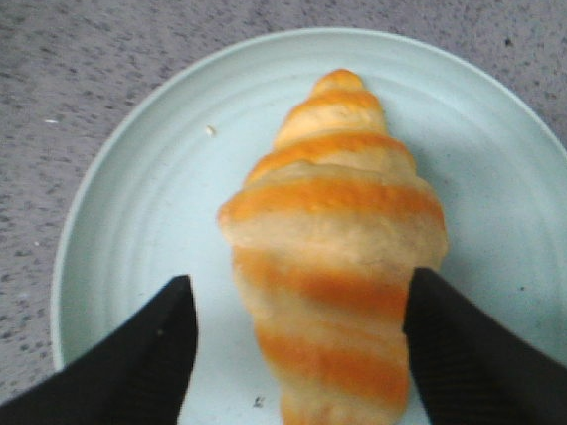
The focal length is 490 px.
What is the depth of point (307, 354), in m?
0.15
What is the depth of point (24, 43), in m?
0.23
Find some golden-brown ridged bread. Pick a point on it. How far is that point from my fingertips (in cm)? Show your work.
Where the fingertips would meet: at (308, 308), depth ≈ 11.7 cm
Golden-brown ridged bread: at (331, 223), depth ≈ 15.7 cm
Forward = object depth - fingertip depth = 15.7 - 11.7 = 4.0 cm
Right of the fingertips ≈ 0.8 cm
Down from the fingertips ≈ -1.6 cm
Distance = √(forward² + right² + down²) = √(4.0² + 0.8² + (-1.6)²) = 4.4 cm
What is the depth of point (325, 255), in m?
0.16
